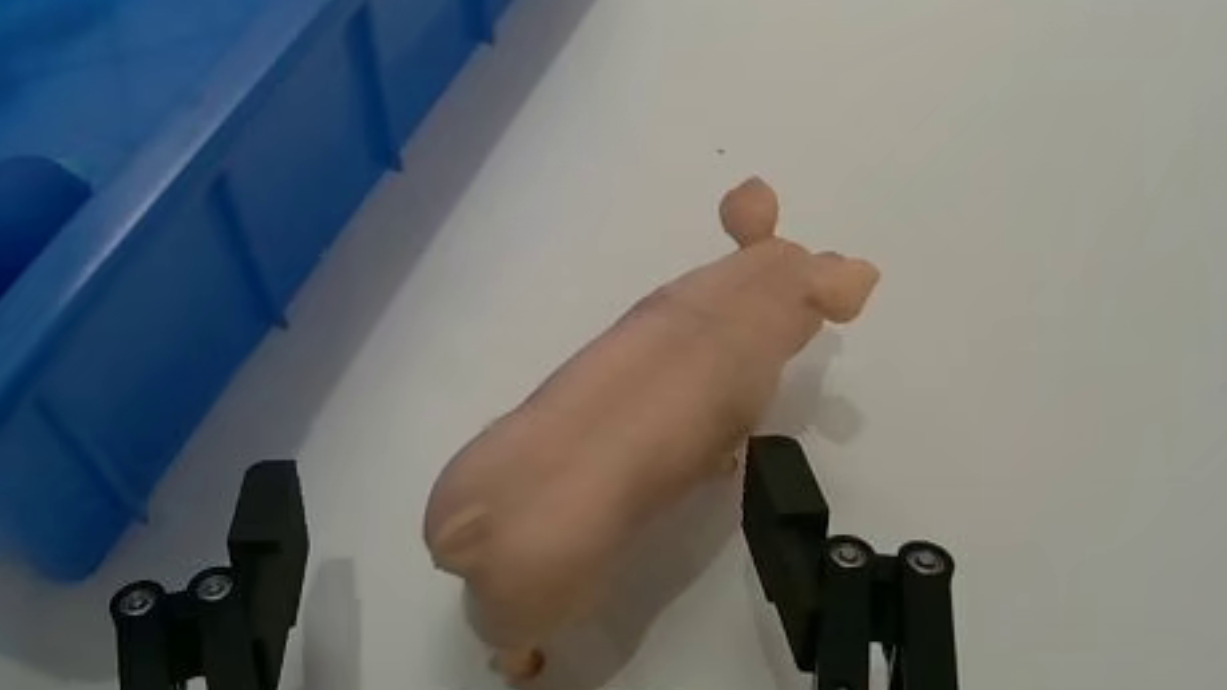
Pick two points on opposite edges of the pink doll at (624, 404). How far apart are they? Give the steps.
Actual size ≈ 2.8 cm
Opposite edges: (575, 355), (704, 483)
Size in the image = √((704 − 575)² + (483 − 355)²) = 182 px
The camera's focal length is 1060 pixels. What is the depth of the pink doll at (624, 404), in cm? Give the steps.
Distance = focal length × actual size / size in the image = 1060 × 2.8 / 182 = 16.3 cm
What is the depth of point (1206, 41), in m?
0.27
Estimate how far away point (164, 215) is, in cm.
15.8
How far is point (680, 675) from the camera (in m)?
0.18
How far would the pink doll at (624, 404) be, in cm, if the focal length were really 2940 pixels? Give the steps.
Distance = focal length × actual size / size in the image = 2940 × 2.8 / 182 = 45.2 cm
